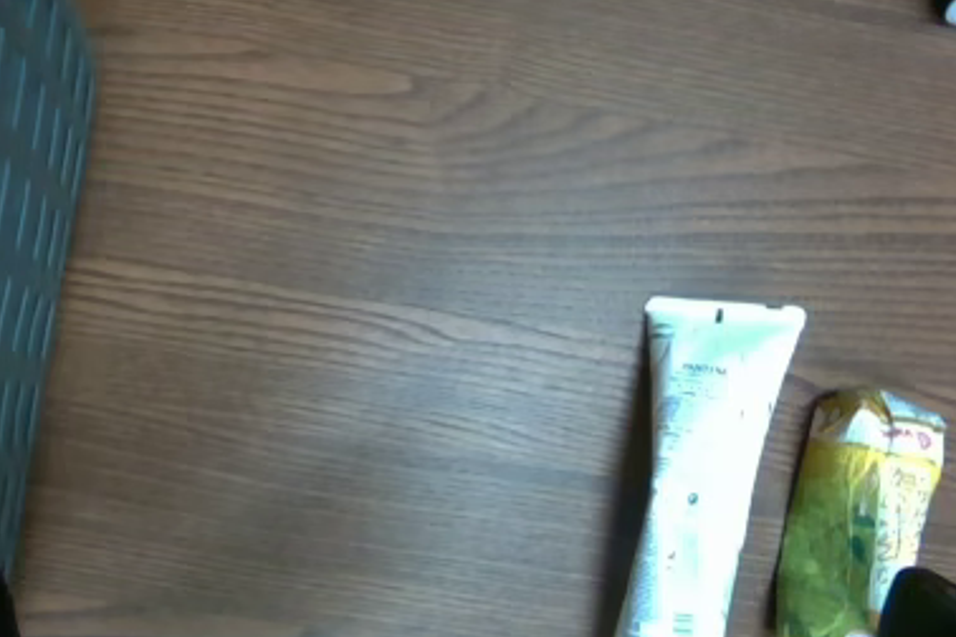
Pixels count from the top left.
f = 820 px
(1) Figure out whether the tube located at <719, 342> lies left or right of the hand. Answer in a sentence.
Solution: The tube located at <719, 342> is positioned to the gripper's right.
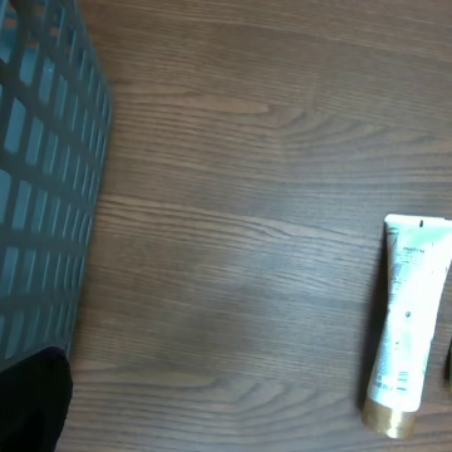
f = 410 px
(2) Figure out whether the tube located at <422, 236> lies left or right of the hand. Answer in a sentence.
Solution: The tube located at <422, 236> is positioned to the gripper's right.
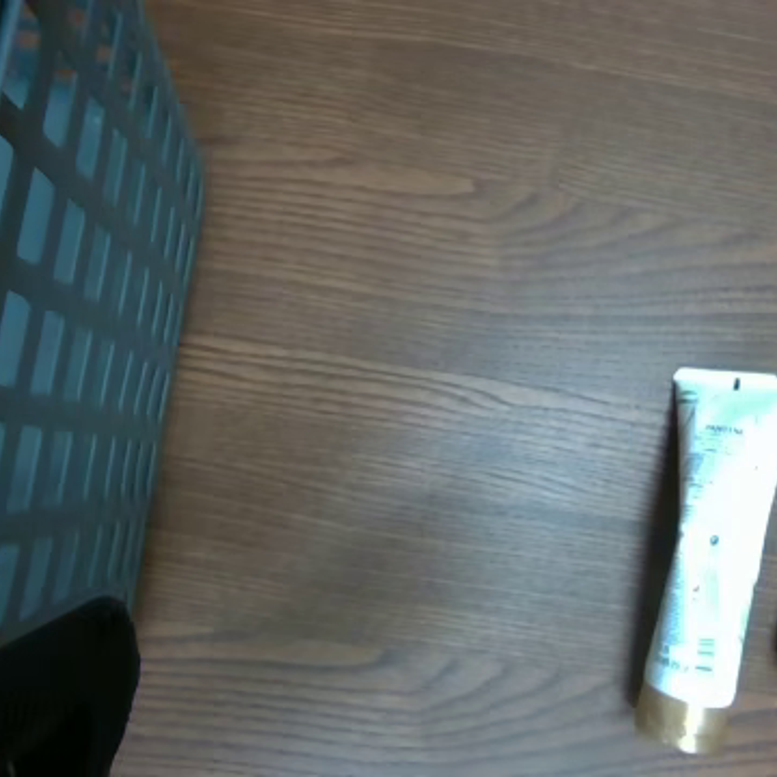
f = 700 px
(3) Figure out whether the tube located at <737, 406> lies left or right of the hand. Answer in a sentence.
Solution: The tube located at <737, 406> is positioned to the gripper's right.
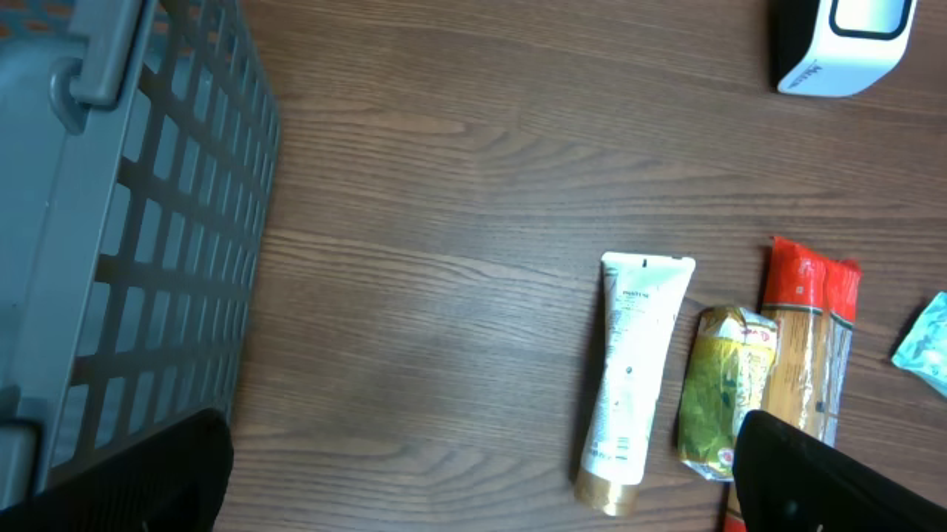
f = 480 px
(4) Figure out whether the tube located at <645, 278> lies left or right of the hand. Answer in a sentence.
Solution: The tube located at <645, 278> is positioned to the gripper's right.
